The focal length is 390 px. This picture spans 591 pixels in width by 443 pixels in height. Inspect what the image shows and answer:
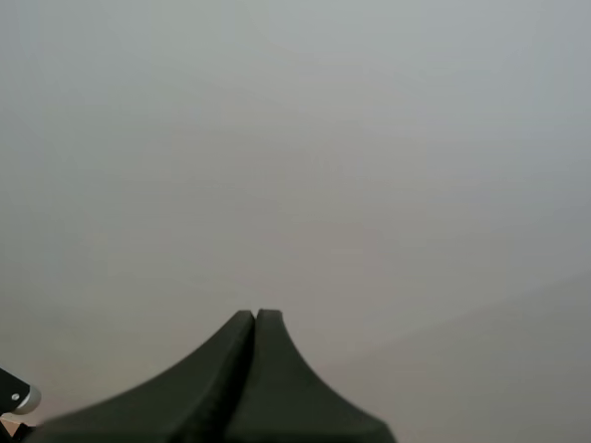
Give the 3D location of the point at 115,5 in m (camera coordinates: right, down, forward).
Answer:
(-0.174, -0.209, 0.372)

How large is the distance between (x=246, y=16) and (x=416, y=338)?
37.8cm

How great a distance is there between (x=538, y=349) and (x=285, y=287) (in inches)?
11.13

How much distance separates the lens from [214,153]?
0.402 m

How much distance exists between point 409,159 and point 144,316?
15.25 inches

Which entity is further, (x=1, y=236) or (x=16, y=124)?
(x=1, y=236)

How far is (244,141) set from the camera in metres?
0.392

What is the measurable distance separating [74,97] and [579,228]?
1.722 ft

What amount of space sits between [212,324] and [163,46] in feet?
1.061

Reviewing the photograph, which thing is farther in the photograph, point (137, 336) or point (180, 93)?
point (137, 336)

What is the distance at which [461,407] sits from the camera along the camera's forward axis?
18.08 inches

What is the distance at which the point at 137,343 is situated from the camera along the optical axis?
21.11 inches

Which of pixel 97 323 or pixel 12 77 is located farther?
pixel 97 323

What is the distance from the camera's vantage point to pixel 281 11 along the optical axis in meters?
0.345

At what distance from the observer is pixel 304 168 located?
39.0 cm

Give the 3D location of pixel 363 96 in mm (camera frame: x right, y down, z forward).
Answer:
(63, -116, 356)

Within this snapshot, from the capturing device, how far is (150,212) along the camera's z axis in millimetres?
445

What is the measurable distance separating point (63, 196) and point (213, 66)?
249 millimetres

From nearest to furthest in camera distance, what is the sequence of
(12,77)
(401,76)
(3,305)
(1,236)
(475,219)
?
(401,76) → (475,219) → (12,77) → (1,236) → (3,305)

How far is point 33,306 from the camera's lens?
0.551 metres

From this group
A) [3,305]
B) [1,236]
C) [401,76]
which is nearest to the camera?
[401,76]

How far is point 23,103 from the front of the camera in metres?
0.425

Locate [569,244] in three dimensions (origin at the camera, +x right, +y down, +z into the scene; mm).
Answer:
(263, 22, 363)
